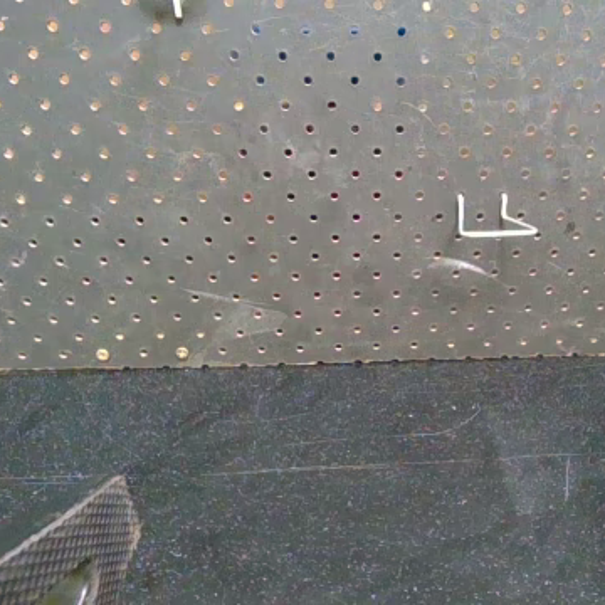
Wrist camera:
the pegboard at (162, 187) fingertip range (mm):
277
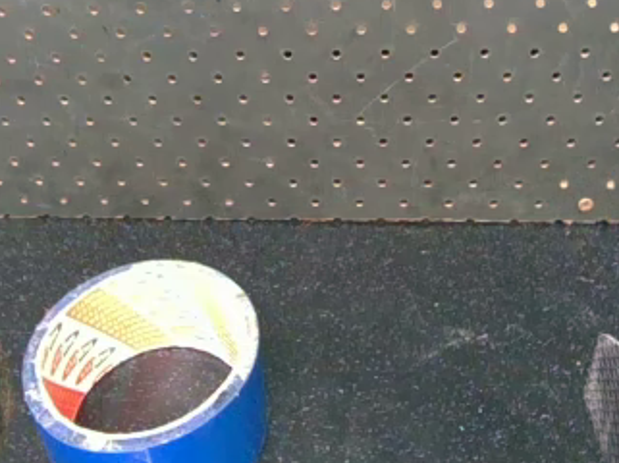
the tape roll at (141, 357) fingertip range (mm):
219
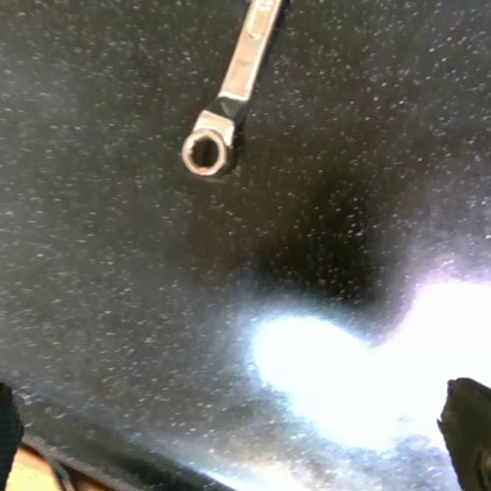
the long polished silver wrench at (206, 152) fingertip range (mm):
112
